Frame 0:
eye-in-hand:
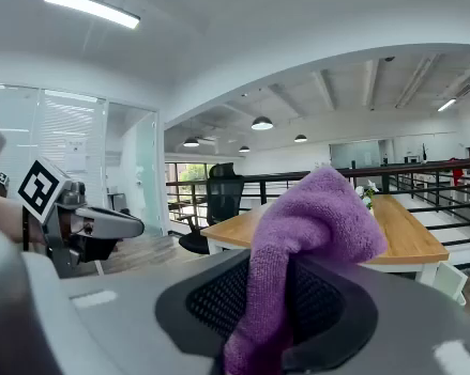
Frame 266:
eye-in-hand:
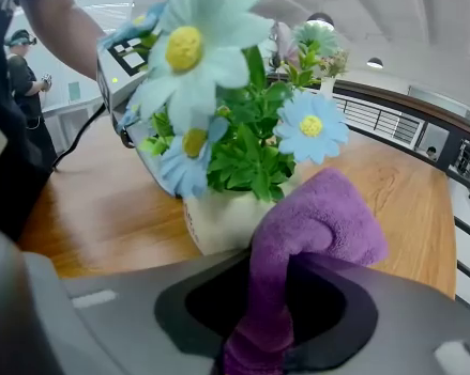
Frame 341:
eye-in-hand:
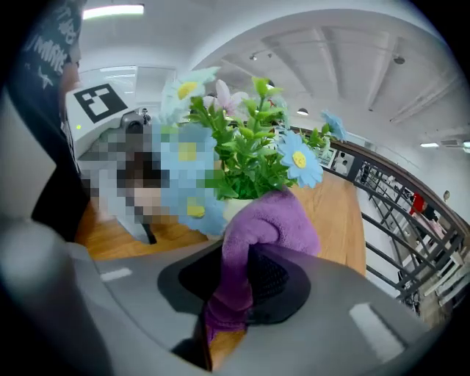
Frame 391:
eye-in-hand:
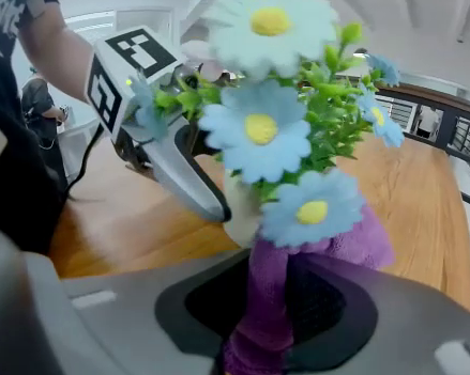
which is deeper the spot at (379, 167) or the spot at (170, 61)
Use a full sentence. Between the spot at (379, 167) and the spot at (170, 61), the more distant from the lens is the spot at (379, 167).
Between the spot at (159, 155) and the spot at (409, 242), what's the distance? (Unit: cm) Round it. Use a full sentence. The spot at (409, 242) lies at a distance from the spot at (159, 155) of about 28 centimetres.
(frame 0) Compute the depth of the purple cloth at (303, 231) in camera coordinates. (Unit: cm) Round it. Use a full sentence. The purple cloth at (303, 231) has a depth from the camera of 9 centimetres.
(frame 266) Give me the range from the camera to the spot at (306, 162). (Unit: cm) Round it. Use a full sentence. The estimated depth of the spot at (306, 162) from the camera is 31 centimetres.
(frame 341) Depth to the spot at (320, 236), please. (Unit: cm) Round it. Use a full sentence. The estimated depth of the spot at (320, 236) from the camera is 17 centimetres.
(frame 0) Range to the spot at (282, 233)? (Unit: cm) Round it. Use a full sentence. The estimated depth of the spot at (282, 233) from the camera is 9 centimetres.
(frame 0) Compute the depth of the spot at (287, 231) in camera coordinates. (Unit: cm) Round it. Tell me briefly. The spot at (287, 231) sits 9 centimetres from the camera.
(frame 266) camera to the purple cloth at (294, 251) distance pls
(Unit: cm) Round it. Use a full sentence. Relative to the camera, the purple cloth at (294, 251) sits at a depth of 9 centimetres.
